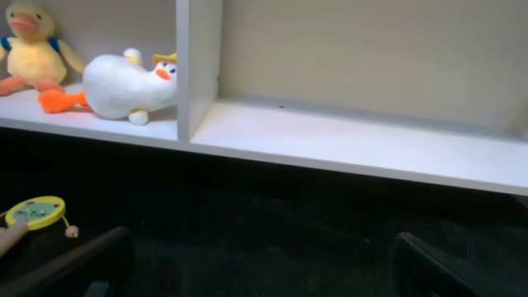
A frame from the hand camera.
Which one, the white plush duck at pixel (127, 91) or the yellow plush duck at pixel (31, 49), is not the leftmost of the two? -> the white plush duck
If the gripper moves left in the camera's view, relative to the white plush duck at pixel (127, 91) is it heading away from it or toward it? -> toward it
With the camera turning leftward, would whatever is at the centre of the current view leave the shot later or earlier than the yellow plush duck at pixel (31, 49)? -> earlier
